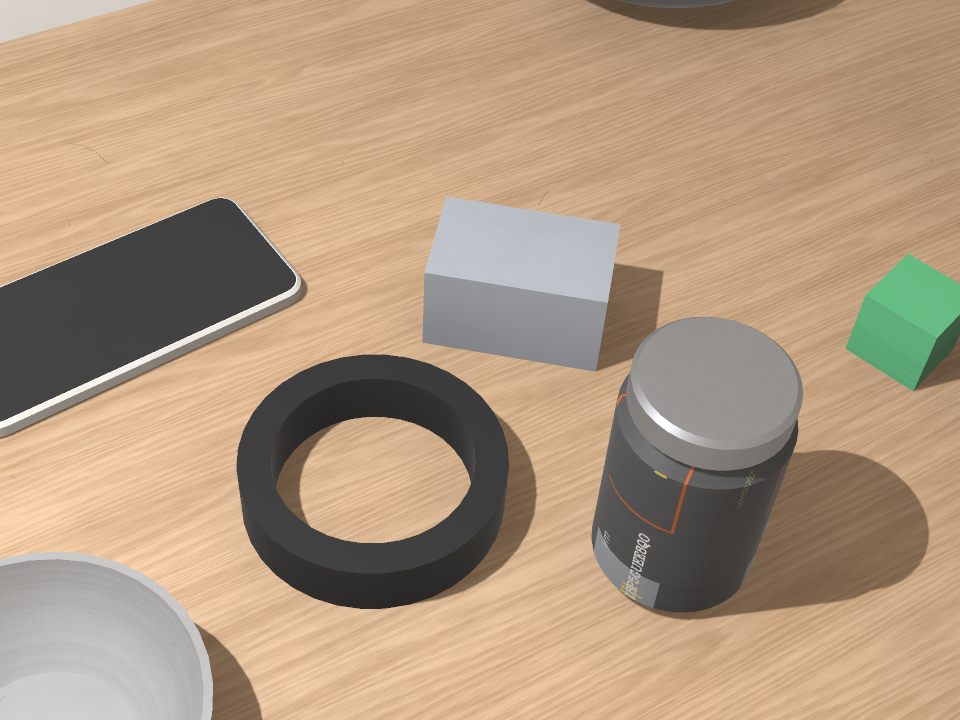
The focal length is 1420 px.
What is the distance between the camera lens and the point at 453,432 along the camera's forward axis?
1.820 ft

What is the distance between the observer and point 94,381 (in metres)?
0.566

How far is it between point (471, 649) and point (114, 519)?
14.4 cm

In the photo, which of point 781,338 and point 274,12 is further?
point 274,12

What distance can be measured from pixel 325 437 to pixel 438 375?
5.2cm

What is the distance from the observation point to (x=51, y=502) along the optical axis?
53.7cm

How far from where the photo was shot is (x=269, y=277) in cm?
60.7

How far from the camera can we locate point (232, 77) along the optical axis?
70.5cm

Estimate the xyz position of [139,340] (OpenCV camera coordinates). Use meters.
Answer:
(-0.139, -0.008, 0.580)

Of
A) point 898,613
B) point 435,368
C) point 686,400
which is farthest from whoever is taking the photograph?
point 435,368

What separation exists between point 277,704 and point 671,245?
0.915 feet

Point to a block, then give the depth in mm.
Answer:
(519, 283), 564 mm

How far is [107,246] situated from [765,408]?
30.7 centimetres

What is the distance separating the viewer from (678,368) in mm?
460

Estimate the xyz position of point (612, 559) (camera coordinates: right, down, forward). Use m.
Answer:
(0.048, 0.072, 0.510)

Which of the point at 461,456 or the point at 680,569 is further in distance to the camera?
the point at 461,456

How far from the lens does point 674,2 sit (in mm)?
716

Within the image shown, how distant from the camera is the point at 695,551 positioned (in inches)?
18.96
